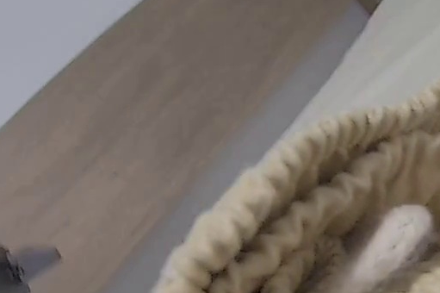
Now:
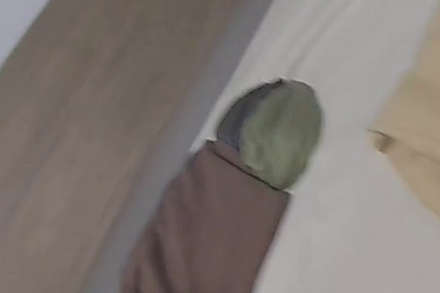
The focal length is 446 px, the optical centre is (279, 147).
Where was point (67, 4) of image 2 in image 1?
[143, 20]
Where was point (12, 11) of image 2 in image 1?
[88, 13]
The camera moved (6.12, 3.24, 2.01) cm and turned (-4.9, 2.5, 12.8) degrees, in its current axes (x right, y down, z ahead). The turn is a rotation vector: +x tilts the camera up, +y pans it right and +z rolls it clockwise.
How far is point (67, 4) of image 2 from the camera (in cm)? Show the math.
Same point in image 1: (143, 20)
Lens distortion: too large to triangulate
Estimated depth ≈ 98.6 cm
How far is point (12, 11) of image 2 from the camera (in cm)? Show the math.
Same point in image 1: (88, 13)
Lens distortion: too large to triangulate
Estimated depth ≈ 96.7 cm
